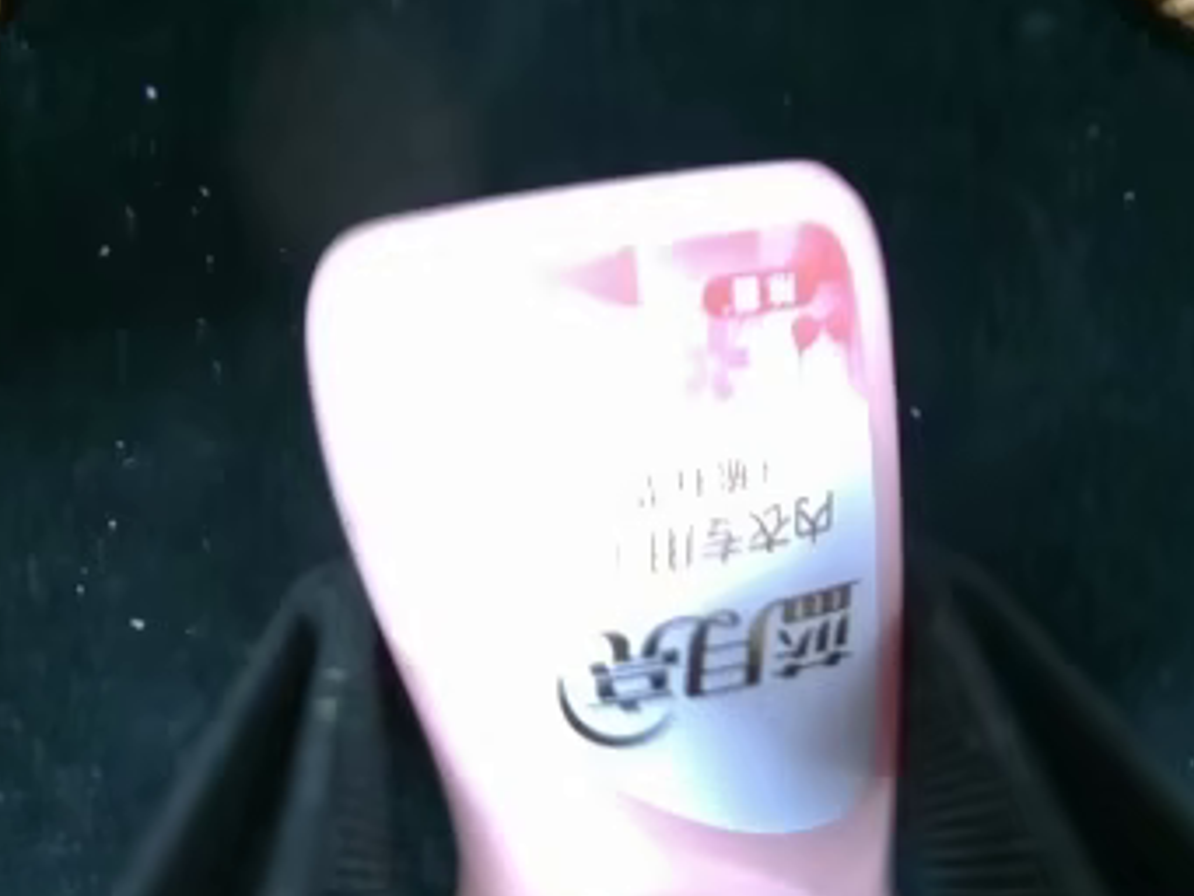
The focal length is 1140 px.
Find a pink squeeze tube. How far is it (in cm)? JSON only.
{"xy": [604, 362], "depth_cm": 9.1}
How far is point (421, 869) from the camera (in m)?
0.133
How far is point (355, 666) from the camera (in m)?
0.099
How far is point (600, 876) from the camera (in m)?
0.105
